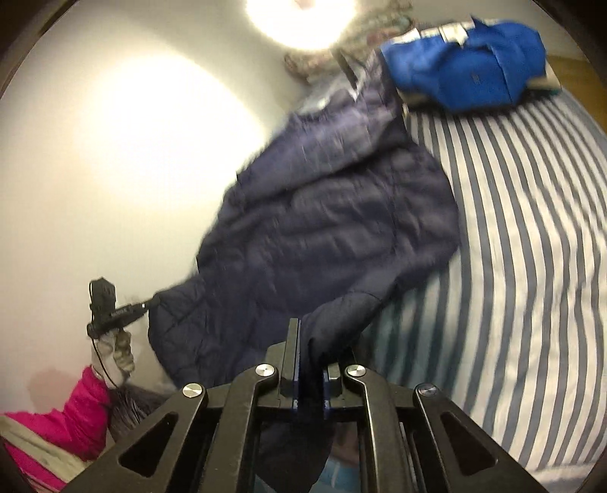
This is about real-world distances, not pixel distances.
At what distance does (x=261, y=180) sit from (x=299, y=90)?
80.3 centimetres

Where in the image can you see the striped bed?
(512, 227)

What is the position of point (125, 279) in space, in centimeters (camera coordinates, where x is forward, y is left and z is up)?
(48.8, 47.6, -4.4)

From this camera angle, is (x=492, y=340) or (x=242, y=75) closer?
(x=492, y=340)

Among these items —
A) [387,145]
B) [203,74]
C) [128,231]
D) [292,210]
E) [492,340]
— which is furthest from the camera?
[203,74]

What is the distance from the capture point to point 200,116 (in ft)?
2.245

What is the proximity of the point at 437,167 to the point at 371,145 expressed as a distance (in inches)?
4.25

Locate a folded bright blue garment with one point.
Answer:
[466,64]

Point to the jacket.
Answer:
(322,227)

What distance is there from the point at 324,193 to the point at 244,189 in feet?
0.967

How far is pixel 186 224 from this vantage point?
646 millimetres

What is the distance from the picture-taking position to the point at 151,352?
0.512 m

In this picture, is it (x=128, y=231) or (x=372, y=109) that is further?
(x=128, y=231)

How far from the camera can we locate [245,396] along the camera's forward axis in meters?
0.064

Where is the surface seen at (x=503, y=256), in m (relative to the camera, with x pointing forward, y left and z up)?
(0.158, -0.188, 0.006)

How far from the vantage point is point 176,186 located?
624mm

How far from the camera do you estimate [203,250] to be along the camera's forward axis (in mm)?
545

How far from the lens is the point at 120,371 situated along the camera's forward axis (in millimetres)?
299

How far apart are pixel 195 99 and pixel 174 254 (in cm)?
61.1

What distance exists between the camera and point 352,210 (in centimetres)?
28.9
